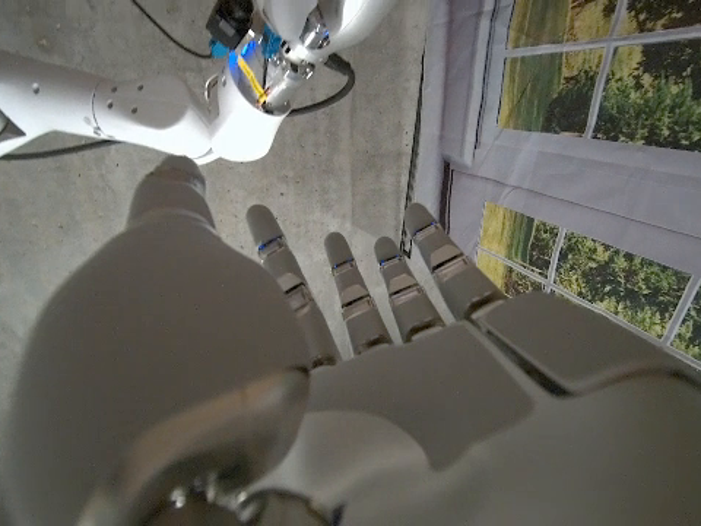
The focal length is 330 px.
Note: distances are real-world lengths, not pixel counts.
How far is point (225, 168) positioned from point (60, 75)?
1.695 ft

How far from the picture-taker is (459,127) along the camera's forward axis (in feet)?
2.648

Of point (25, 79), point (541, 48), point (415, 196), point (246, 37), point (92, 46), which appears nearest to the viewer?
point (246, 37)

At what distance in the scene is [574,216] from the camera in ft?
1.969

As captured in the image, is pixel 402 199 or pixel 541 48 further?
pixel 402 199

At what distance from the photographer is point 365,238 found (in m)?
1.106

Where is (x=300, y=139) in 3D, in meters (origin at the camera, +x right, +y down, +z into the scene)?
(-0.141, -0.315, 0.915)

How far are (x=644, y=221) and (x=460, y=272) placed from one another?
1.899ft

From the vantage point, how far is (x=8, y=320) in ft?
2.657

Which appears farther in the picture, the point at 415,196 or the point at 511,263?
the point at 415,196

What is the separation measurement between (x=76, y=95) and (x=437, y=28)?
0.774m

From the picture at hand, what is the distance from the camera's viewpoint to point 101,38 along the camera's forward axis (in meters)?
0.691

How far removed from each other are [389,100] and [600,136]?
1.892 feet

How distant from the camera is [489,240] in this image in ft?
2.602

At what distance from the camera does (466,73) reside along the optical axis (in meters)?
0.756

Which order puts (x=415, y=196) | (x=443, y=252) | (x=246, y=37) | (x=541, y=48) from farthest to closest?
1. (x=415, y=196)
2. (x=541, y=48)
3. (x=246, y=37)
4. (x=443, y=252)

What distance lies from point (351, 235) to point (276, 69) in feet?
2.612

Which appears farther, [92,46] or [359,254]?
[359,254]

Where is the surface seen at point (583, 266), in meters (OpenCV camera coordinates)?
(0.425, 0.007, 0.606)

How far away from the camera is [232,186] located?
0.885m

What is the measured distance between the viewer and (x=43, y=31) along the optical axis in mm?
655

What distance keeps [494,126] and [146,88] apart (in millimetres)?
651

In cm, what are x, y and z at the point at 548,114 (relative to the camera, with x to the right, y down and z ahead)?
(35.9, -24.7, 60.5)
